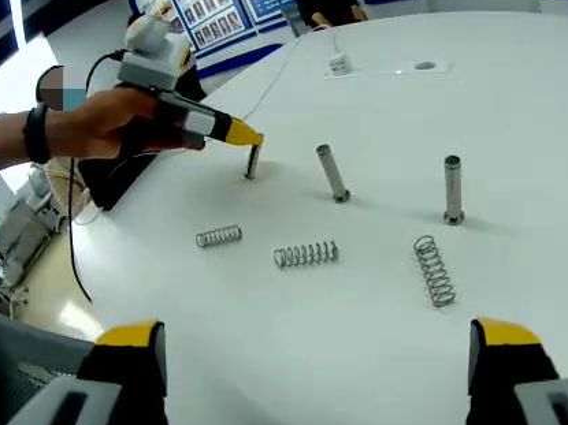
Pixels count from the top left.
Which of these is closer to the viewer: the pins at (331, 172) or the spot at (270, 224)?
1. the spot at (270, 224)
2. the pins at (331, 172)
2
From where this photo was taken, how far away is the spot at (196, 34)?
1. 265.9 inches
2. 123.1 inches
2
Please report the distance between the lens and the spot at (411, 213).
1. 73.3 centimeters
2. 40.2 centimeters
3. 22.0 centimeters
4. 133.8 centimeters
3
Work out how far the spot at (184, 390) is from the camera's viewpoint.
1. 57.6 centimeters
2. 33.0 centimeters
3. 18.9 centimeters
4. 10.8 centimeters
3
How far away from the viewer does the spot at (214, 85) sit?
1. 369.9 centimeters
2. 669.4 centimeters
1
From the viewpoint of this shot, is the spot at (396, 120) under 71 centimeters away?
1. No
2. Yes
2
